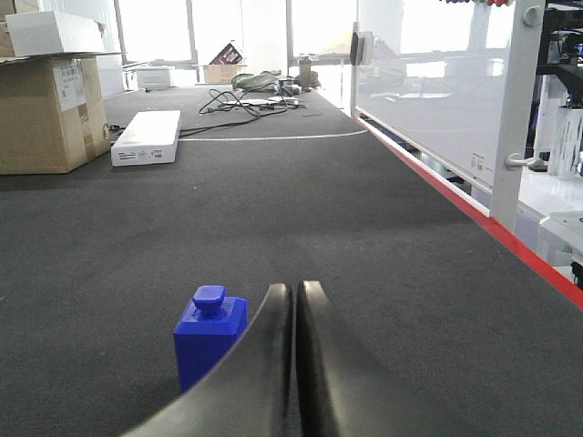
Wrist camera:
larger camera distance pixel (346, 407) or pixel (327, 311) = pixel (327, 311)
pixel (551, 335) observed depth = 40.7 centimeters
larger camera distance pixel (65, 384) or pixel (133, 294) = pixel (133, 294)
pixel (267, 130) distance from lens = 142.8 centimeters
